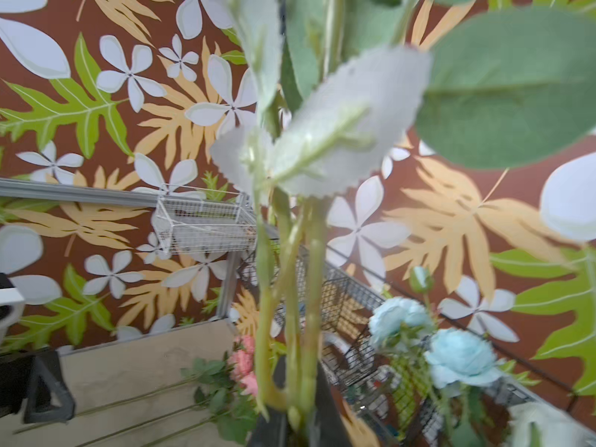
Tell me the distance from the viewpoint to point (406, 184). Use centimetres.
48.0
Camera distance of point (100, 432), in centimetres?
51.4
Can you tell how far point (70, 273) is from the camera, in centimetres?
65.1
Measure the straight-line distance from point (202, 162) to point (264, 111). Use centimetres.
78.7
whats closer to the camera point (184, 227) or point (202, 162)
point (184, 227)
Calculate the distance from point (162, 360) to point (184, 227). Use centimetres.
36.8
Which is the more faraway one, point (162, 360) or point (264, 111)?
point (162, 360)
